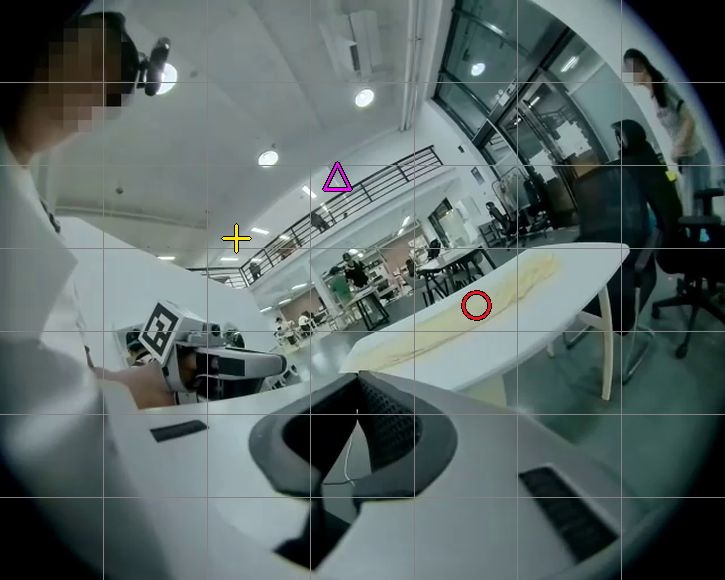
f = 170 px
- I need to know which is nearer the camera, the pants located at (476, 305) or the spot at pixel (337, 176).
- The pants located at (476, 305)
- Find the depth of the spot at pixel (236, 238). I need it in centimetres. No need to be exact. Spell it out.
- Six hundred thirty-three centimetres
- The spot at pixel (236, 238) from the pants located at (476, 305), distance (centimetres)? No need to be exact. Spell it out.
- Eight hundred thirty-nine centimetres
